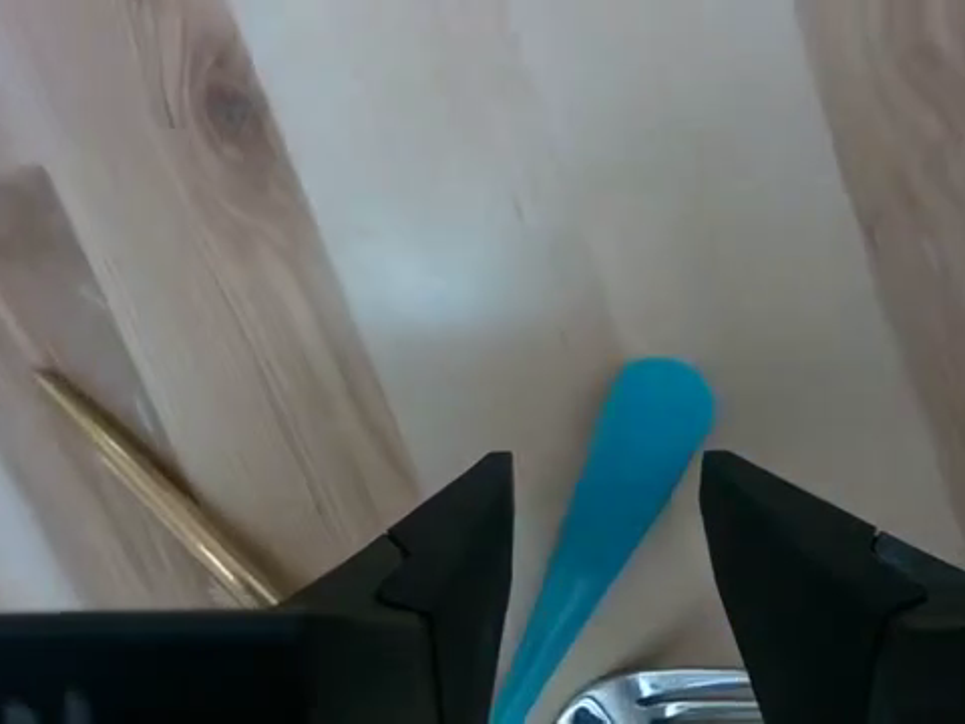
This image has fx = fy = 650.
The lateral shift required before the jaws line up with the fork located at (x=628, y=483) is 0.003 m right.
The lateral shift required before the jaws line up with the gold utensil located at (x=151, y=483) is 0.085 m left.
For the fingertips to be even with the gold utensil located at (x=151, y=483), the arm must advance 0.010 m.
